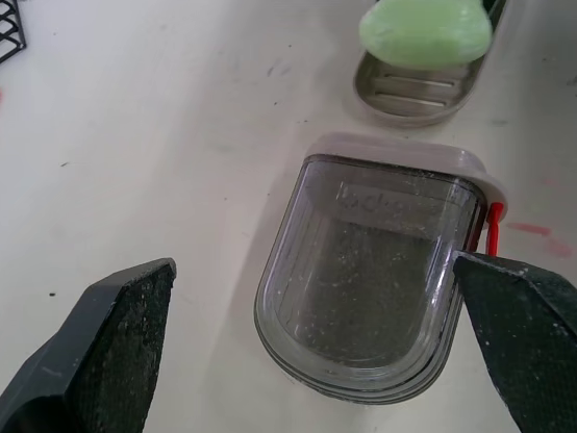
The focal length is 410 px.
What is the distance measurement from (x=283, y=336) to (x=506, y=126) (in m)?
0.133

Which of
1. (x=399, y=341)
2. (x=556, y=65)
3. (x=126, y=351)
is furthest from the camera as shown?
(x=556, y=65)

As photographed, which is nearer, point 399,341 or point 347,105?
point 399,341

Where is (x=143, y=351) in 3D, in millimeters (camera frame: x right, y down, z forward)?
(-28, 26, 78)

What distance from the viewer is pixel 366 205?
0.443 feet

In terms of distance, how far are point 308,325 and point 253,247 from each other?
0.225 feet

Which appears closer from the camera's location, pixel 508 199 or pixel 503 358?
pixel 503 358

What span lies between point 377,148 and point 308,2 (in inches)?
6.22

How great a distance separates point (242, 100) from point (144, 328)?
180mm

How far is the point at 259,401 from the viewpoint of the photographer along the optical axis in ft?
0.517

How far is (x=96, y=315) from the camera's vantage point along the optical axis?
0.067 m

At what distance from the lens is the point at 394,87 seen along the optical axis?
199 millimetres

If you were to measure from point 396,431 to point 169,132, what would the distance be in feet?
0.645

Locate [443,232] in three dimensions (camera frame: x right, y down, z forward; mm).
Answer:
(47, 5, 126)

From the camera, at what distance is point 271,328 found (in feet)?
0.439

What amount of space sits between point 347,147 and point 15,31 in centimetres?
38.6

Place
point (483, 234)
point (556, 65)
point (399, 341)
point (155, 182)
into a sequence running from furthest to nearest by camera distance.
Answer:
1. point (155, 182)
2. point (556, 65)
3. point (483, 234)
4. point (399, 341)

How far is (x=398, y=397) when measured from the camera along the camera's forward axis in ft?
0.383

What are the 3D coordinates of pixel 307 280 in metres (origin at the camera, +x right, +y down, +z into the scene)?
(0.006, 0.021, 0.134)

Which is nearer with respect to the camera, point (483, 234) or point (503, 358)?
point (503, 358)

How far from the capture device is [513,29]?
0.199 meters

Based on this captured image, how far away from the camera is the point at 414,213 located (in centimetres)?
12.9

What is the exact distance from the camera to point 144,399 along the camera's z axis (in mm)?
77
